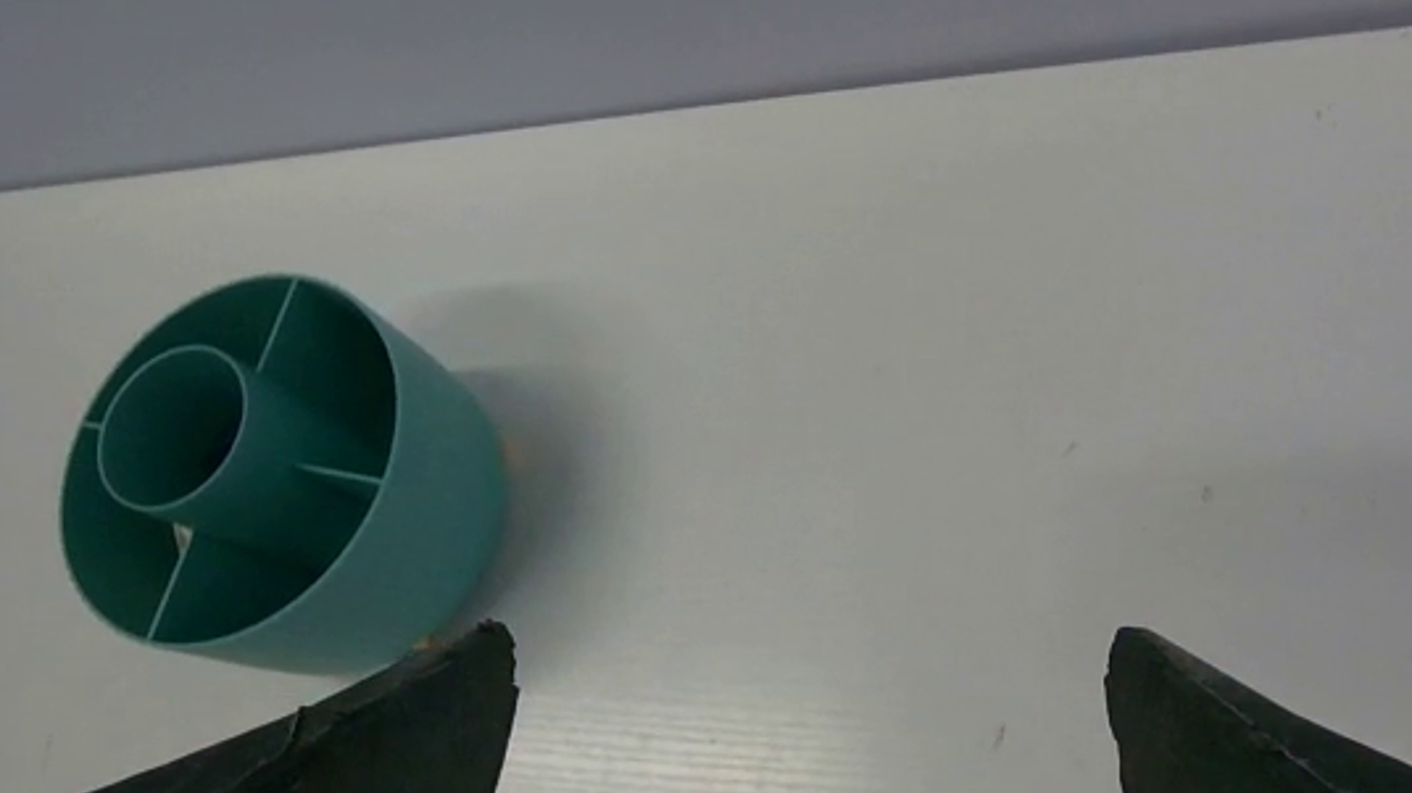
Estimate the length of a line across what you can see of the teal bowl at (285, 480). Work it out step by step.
True span: about 13.9 cm
Edges: (171, 646), (401, 334)
Span in the image = sqrt((401 - 171)^2 + (646 - 334)^2) = 388 px
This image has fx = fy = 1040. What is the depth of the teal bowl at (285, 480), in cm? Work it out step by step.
Distance from the camera = focal length * true span / span in the image = 1040 * 13.9 / 388 = 37.3 cm
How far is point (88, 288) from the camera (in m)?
0.557
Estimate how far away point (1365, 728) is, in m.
0.352
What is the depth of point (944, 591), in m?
0.400
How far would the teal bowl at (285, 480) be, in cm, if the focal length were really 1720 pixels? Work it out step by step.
Distance from the camera = focal length * true span / span in the image = 1720 * 13.9 / 388 = 61.6 cm
